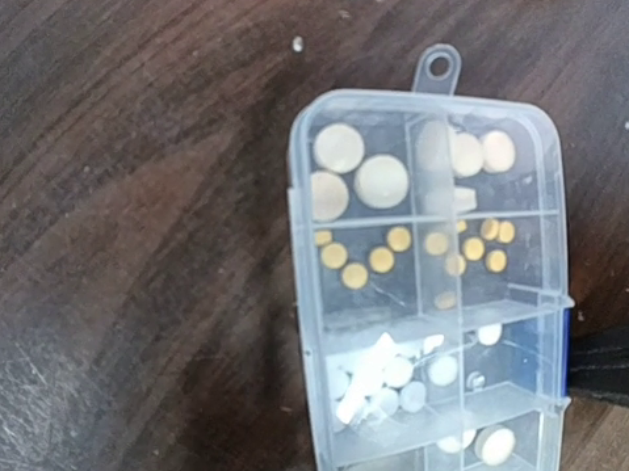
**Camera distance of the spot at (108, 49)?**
Around 9.2 centimetres

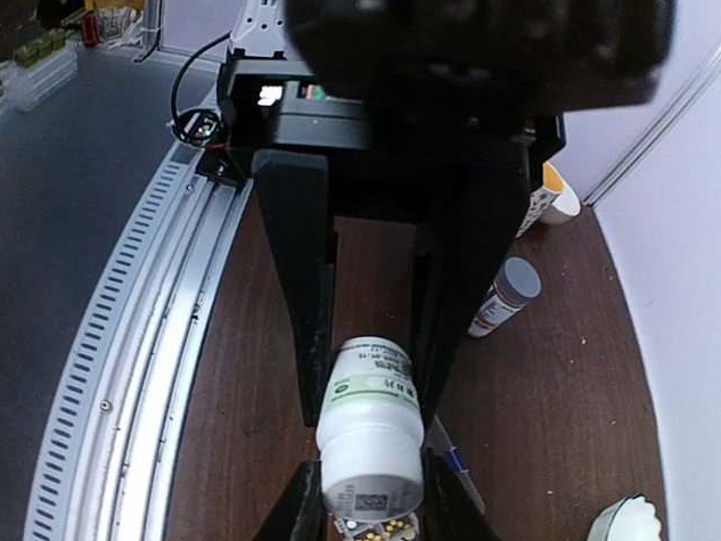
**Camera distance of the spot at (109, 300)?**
Around 33.6 centimetres

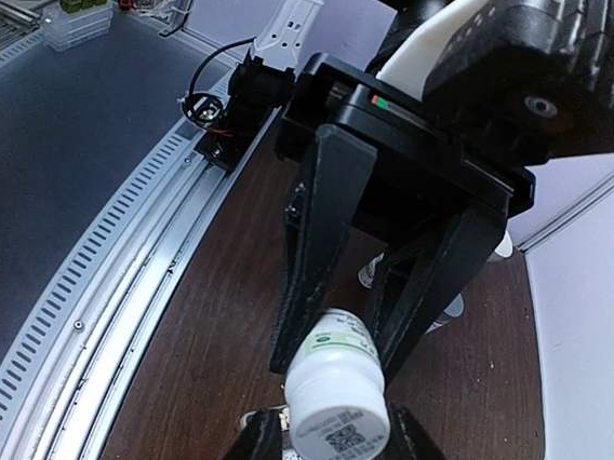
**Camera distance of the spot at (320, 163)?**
Around 10.6 centimetres

